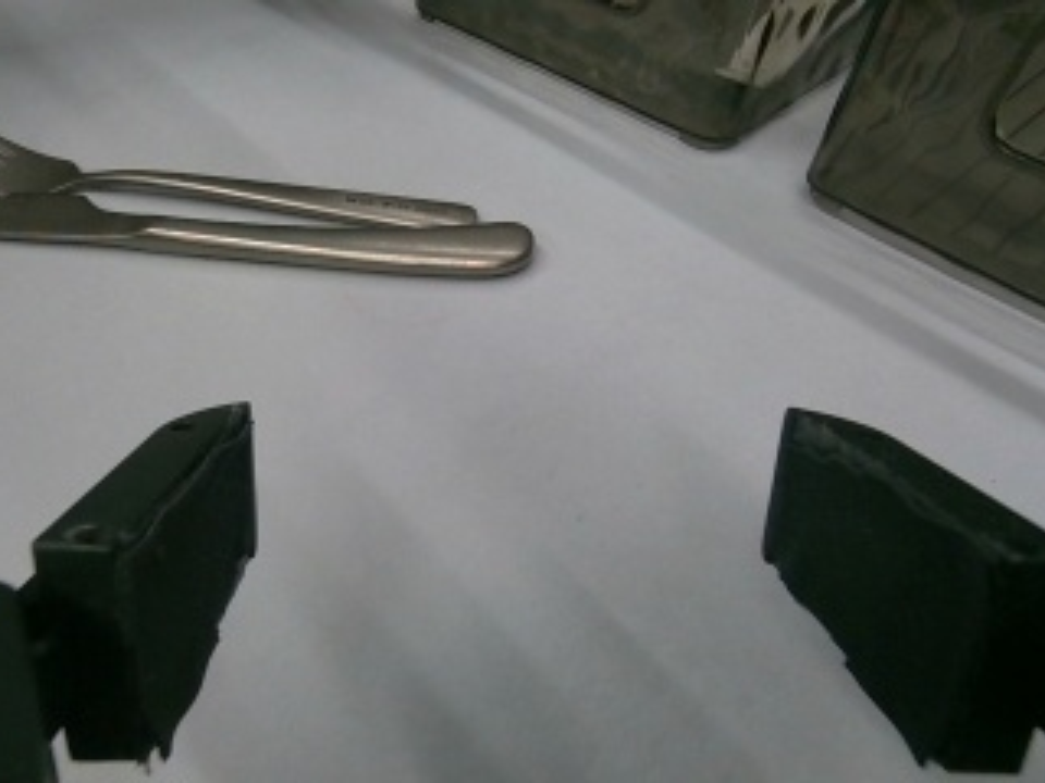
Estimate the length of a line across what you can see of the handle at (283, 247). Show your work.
Physical size ≈ 11.5 cm
Edge pixels: (122, 246), (530, 250)
Size in the image = sqrt((530 - 122)^2 + (250 - 246)^2) = 408 px
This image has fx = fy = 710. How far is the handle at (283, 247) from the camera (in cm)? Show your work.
Distance = focal length * physical size / size in the image = 710 * 11.5 / 408 = 20.0 cm
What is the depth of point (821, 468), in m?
0.075
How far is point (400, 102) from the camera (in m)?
0.246
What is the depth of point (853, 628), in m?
0.074
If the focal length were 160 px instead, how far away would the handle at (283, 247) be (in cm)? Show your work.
Distance = focal length * physical size / size in the image = 160 * 11.5 / 408 = 4.5 cm
